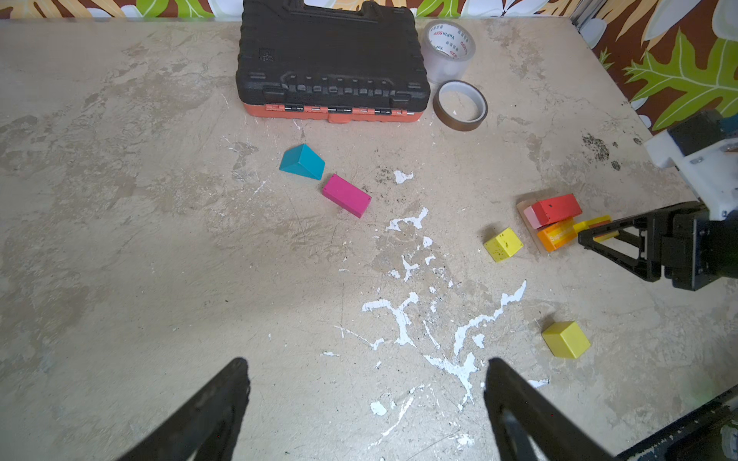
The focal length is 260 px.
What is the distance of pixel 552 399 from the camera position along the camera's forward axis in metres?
0.307

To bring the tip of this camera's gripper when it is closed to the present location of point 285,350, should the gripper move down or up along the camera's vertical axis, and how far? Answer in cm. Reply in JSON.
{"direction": "down", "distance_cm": 7.3}

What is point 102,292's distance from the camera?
27.1 cm

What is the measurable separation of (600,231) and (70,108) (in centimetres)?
68.4

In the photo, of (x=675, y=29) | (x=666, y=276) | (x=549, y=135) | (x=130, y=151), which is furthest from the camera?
(x=675, y=29)

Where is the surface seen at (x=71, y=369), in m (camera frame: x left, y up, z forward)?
(0.280, -0.126, 0.245)

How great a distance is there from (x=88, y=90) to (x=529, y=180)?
649 millimetres

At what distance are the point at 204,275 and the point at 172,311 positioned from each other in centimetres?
4.4

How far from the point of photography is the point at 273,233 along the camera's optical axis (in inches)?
12.64

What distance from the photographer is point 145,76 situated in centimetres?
37.1

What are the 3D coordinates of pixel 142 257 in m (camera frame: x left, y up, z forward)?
(0.250, -0.032, 0.288)

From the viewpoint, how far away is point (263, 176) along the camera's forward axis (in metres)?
0.346

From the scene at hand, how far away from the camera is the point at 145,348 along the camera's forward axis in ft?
0.853

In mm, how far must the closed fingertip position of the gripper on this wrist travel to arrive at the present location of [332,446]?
226

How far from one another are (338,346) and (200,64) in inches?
17.05

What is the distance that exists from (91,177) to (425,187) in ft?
1.382

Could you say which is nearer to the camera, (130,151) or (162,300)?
(162,300)

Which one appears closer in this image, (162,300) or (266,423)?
(266,423)

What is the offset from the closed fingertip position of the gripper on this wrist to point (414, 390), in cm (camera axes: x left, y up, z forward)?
(-5.2, -11.7, 19.2)

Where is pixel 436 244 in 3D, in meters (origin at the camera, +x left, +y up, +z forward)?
(-0.094, -0.021, 0.352)

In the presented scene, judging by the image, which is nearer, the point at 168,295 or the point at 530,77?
the point at 168,295

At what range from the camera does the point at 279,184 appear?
1.134ft

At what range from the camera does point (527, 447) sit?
0.261 ft

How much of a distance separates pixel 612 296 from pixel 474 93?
1.185 feet

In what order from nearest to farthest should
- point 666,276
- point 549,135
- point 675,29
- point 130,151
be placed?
1. point 666,276
2. point 130,151
3. point 549,135
4. point 675,29

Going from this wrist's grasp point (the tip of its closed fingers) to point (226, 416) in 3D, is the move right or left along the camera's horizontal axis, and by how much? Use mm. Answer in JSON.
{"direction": "left", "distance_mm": 43}

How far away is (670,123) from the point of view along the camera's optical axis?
0.541 metres
